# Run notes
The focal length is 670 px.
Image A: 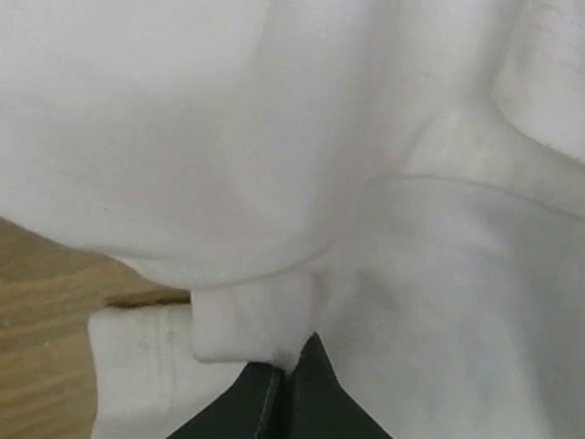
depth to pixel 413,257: 14.1 centimeters
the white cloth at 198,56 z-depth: 14.0 centimeters
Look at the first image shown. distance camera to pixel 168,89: 14.2 centimeters
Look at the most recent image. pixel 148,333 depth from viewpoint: 15.9 centimeters
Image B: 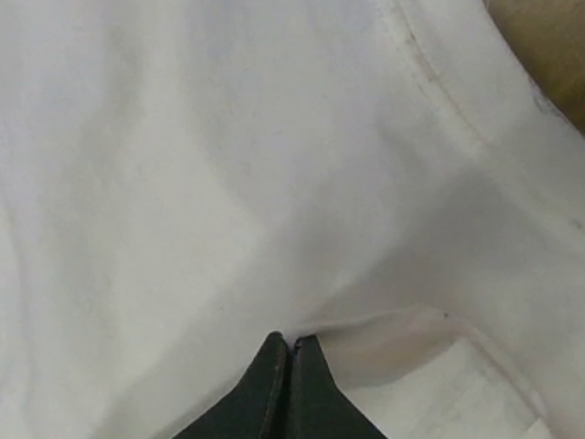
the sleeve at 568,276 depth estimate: 20.4 centimeters
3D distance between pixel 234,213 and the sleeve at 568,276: 11.1 centimeters
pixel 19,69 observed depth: 23.8 centimeters
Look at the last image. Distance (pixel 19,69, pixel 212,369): 12.6 centimeters
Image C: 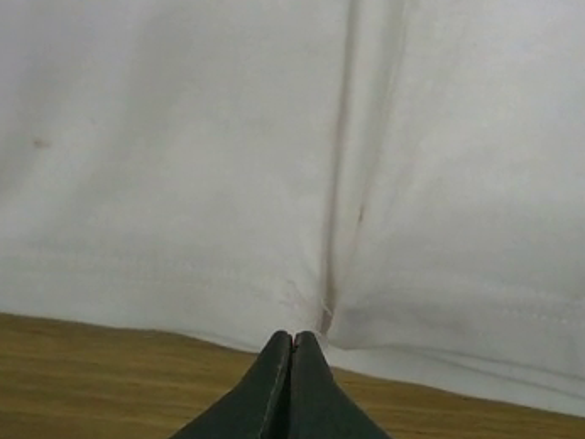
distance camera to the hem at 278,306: 17.5 centimeters
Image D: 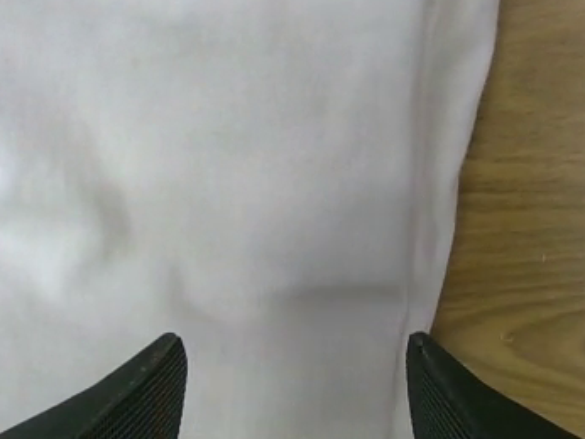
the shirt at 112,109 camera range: 16.4 centimeters
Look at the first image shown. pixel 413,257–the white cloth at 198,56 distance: 6.1 centimeters
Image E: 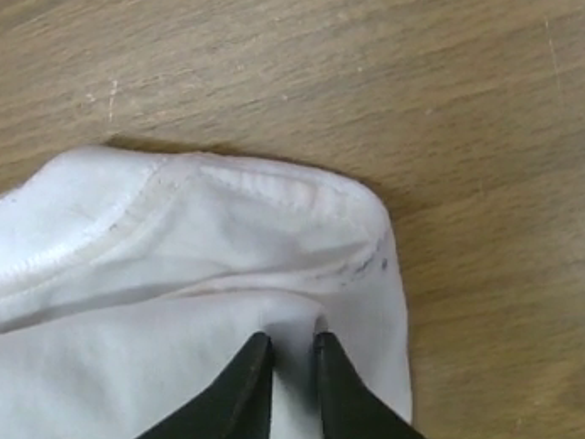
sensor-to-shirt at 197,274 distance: 16.2 centimeters
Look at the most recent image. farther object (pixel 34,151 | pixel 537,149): Pixel 34,151
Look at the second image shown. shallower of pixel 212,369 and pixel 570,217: Pixel 570,217
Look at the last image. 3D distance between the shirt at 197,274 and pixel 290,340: 2.9 centimeters
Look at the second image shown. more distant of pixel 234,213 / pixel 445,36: Pixel 234,213
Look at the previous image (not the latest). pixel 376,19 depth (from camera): 14.2 centimeters
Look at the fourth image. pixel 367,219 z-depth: 15.6 centimeters
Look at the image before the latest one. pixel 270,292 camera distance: 16.8 centimeters
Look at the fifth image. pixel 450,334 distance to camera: 16.0 centimeters
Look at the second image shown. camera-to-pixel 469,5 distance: 19.4 centimeters
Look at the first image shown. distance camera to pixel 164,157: 14.4 centimeters
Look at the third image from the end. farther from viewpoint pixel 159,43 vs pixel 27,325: Pixel 27,325
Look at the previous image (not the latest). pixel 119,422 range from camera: 10.2 centimeters
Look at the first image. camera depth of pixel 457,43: 13.1 centimeters
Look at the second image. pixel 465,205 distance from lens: 20.8 centimeters
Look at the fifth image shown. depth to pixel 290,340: 14.9 centimeters
